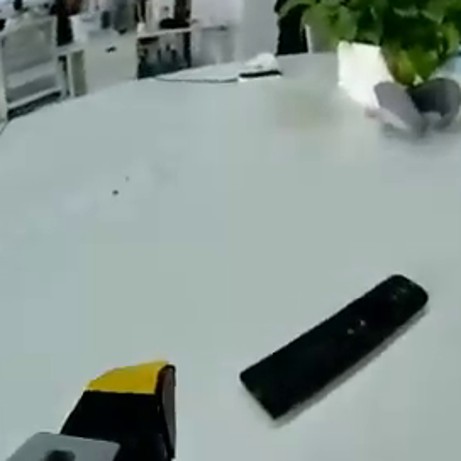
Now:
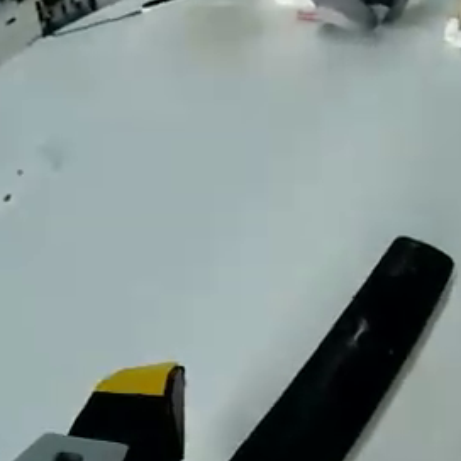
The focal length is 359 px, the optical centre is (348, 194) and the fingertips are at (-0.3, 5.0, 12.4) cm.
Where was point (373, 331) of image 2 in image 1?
[367, 326]
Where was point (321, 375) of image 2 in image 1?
[318, 342]
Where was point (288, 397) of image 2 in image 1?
[294, 349]
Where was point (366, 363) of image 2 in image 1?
[353, 343]
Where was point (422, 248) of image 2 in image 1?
[411, 284]
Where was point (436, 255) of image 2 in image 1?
[419, 290]
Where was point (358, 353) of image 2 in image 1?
[348, 335]
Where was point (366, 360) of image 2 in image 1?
[353, 341]
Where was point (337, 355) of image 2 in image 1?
[332, 335]
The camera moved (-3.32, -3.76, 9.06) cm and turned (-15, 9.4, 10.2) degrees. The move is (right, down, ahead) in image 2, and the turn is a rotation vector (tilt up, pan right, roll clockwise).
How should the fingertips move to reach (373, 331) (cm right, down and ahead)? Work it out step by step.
Same point in image 1: (367, 326)
Lens distortion: small
Without the rotation = (367, 326) rotated by (15, -9.4, -10.2) degrees = (322, 227)
Parallax in y = 227 - 331 = -104 px
Pixels from centre = 227 - 194 = 33 px
Depth = (focal length · move down - pixels from centre · move ahead) / parallax = (359 · (-3.76) - 33 · 9.06) / (-104) = (-1349.84 - 298.98) / (-104) = -1648.82 / (-104) = 15.9 cm
Right of the camera ≈ 1.2 cm
Down from the camera ≈ 6.4 cm
From the fingertips = (right, down, depth) - fingertips = (1.2, 6.4, 15.9) - (-0.3, 5.0, 12.4) = (1.5, 1.4, 3.5) cm
If I closed now, would that point be between the fingertips? no
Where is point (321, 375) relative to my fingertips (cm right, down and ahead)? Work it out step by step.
Same point in image 1: (318, 342)
Lens distortion: large, but it mostly cancels out here
Without the rotation = (318, 342) rotated by (15, -9.4, -10.2) degrees = (279, 251)
Parallax in y = 251 - 375 = -124 px
Pixels from centre = 251 - 194 = 57 px
Depth = (focal length · move down - pixels from centre · move ahead) / parallax = (359 · (-3.76) - 57 · 9.06) / (-124) = (-1349.84 - 516.42) / (-124) = -1866.26 / (-124) = 15.1 cm
Right of the camera ≈ -1.2 cm
Down from the camera ≈ 8.4 cm
From the fingertips = (right, down, depth) - fingertips = (-1.2, 8.4, 15.1) - (-0.3, 5.0, 12.4) = (-0.9, 3.4, 2.7) cm
If I closed now, would that point be between the fingertips? no
